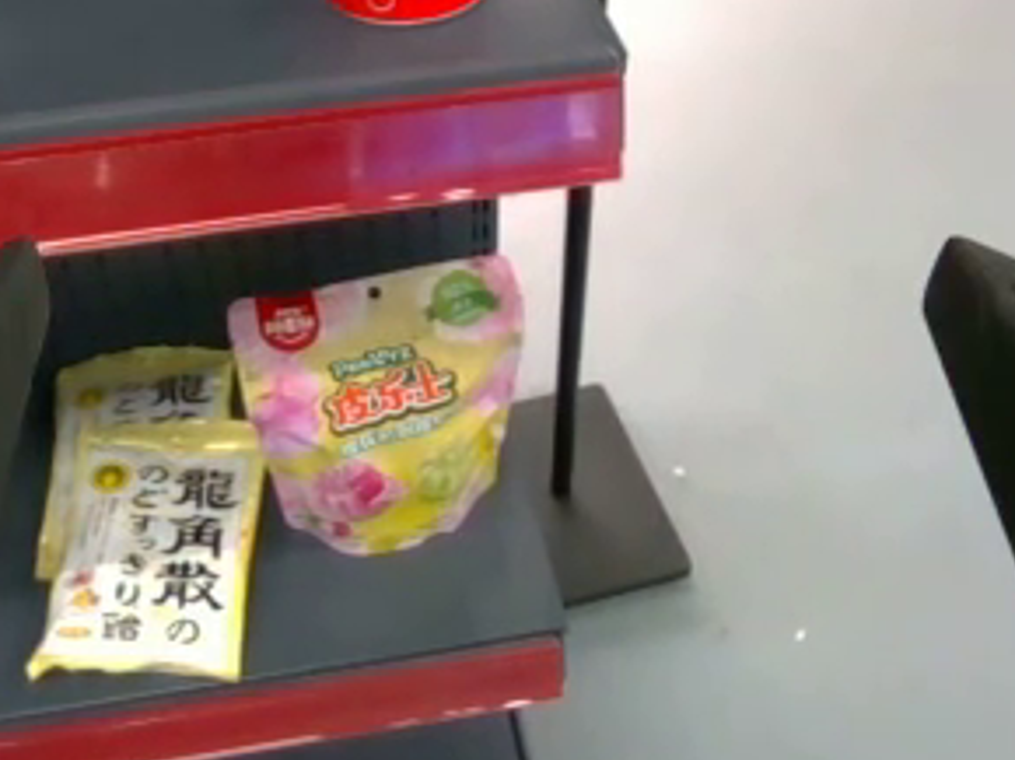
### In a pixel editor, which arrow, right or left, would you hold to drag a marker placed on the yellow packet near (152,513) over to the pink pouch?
right

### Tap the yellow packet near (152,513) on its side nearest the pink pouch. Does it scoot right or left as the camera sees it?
left

